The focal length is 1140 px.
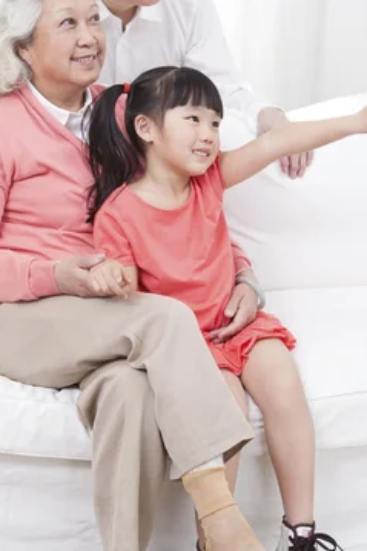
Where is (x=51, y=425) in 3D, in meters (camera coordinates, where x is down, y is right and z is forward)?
(0.24, -0.21, 1.84)

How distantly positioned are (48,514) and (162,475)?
10.2 inches

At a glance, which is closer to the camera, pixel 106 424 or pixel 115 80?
pixel 106 424

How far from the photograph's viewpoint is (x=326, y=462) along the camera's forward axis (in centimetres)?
198

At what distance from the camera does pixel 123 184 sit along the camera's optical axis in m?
2.02

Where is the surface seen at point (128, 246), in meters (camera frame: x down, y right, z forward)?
(-0.05, -0.10, 1.96)

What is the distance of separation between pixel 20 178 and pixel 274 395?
0.60 m

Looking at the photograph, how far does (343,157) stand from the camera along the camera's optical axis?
7.94 feet

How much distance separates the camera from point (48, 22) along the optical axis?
2025mm

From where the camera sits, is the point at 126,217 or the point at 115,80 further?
the point at 115,80

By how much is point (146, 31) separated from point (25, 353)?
2.79 feet

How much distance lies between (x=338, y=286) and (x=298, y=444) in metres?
0.65

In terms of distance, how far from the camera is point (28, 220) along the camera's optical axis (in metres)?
2.03

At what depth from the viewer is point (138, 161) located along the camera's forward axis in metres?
2.03

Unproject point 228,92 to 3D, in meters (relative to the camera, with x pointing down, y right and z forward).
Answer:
(-0.39, 0.10, 2.44)

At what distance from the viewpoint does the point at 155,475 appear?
1.77m

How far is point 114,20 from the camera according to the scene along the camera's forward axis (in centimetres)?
237

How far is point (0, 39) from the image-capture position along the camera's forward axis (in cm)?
205

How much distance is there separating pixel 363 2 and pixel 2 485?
2.56m

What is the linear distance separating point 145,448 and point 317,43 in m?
2.47
